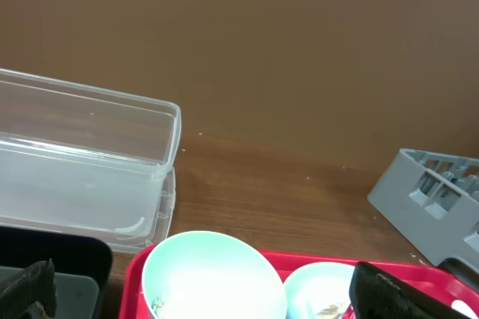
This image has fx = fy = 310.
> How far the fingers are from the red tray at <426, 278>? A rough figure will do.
Approx. 16 inches.
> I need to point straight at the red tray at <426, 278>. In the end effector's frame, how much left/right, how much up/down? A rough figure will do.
Right 11 inches, down 8 inches.
